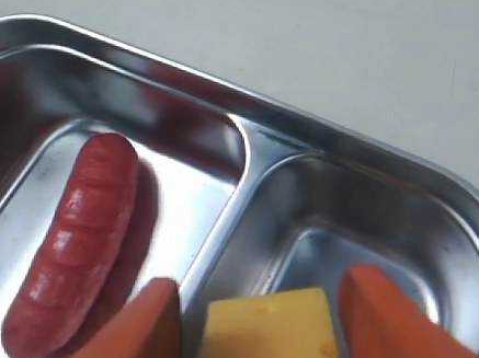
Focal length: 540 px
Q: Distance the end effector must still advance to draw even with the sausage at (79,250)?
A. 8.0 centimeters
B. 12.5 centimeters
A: A
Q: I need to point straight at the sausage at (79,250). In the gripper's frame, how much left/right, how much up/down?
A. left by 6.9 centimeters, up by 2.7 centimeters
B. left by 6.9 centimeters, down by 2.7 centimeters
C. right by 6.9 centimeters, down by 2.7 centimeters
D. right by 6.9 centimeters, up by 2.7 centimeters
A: B
